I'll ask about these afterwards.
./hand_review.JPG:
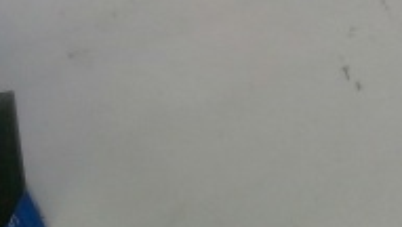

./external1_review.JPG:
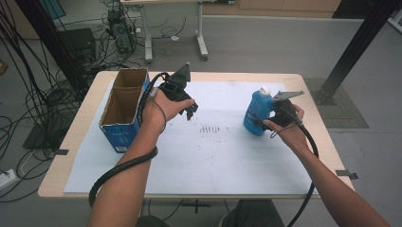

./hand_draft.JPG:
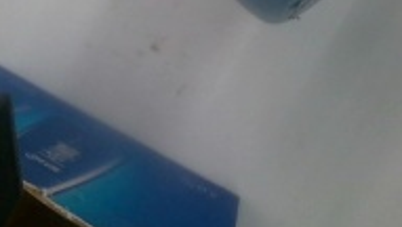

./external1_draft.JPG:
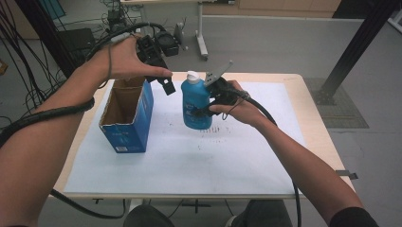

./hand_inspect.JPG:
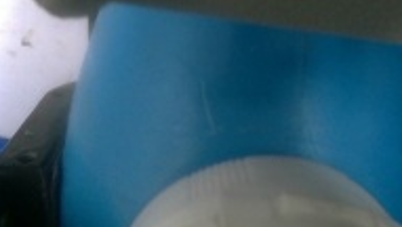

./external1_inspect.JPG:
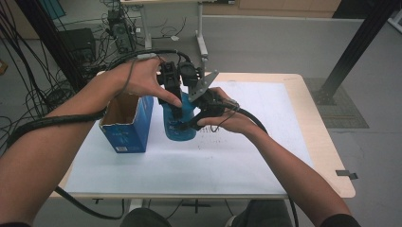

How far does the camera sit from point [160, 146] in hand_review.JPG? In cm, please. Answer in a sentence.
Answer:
From the lens, point [160, 146] in hand_review.JPG is about 24.8 centimetres away.
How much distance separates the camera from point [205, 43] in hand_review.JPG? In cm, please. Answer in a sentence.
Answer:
Point [205, 43] in hand_review.JPG is at a depth of 23.6 centimetres.
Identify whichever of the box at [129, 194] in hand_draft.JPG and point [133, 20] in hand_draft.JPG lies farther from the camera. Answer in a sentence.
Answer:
Measured from the camera, the farther of the box at [129, 194] in hand_draft.JPG and point [133, 20] in hand_draft.JPG is point [133, 20] in hand_draft.JPG.
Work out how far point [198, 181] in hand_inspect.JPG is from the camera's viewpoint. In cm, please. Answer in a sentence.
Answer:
Relative to the camera, point [198, 181] in hand_inspect.JPG sits at a depth of 6.6 centimetres.
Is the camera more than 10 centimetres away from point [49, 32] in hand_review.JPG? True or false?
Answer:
true
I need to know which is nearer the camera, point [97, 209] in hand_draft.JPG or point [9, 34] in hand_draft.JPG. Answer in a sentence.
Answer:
Of point [97, 209] in hand_draft.JPG and point [9, 34] in hand_draft.JPG, the lower depth value goes to point [97, 209] in hand_draft.JPG.
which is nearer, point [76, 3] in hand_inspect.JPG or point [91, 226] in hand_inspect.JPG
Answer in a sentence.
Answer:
Between point [76, 3] in hand_inspect.JPG and point [91, 226] in hand_inspect.JPG, the lens is nearest to point [76, 3] in hand_inspect.JPG.
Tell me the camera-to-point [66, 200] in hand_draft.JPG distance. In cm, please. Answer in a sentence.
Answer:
Relative to the camera, point [66, 200] in hand_draft.JPG sits at a depth of 23.9 centimetres.
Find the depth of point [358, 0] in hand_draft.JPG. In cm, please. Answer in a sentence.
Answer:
The z-distance from the camera to point [358, 0] in hand_draft.JPG is 35.4 centimetres.
